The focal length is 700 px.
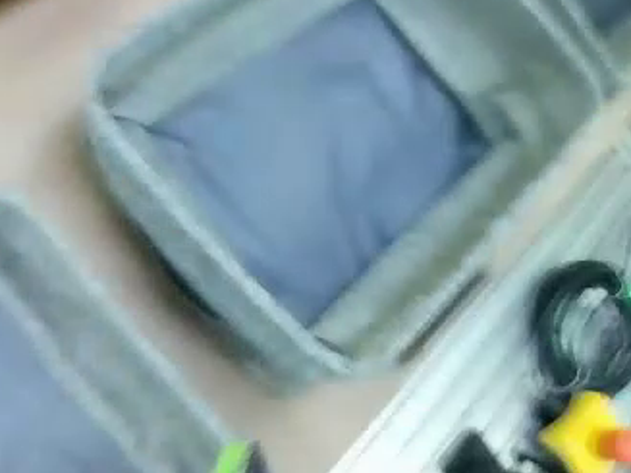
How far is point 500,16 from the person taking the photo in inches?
19.06

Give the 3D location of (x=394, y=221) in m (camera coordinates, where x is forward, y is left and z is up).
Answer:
(0.494, -0.056, 0.011)

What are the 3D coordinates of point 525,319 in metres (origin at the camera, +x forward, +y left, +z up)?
(0.719, -0.223, -0.089)

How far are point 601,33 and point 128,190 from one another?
0.498 metres

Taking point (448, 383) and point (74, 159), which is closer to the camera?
point (74, 159)

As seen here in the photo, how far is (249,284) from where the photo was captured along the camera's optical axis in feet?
1.127

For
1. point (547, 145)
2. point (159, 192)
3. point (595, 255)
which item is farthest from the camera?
point (595, 255)

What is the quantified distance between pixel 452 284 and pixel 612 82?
10.40 inches

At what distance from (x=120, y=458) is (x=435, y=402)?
1.159 feet

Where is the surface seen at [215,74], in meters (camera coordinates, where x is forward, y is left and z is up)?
(0.455, 0.068, 0.107)

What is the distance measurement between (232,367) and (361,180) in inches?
6.28

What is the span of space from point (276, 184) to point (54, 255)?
17.2 cm

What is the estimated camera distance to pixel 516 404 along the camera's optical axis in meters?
0.691

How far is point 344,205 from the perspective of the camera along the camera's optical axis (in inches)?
18.91

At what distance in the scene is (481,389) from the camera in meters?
0.676

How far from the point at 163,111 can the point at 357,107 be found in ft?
0.480

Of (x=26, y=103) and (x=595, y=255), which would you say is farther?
(x=595, y=255)

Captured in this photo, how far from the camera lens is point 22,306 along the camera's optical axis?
1.239ft

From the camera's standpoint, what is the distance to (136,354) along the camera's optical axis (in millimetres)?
337

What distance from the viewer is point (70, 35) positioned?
42.7 cm

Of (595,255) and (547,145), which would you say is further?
(595,255)

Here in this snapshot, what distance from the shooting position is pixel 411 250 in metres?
0.477

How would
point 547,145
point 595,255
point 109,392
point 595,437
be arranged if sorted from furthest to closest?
point 595,255
point 595,437
point 547,145
point 109,392
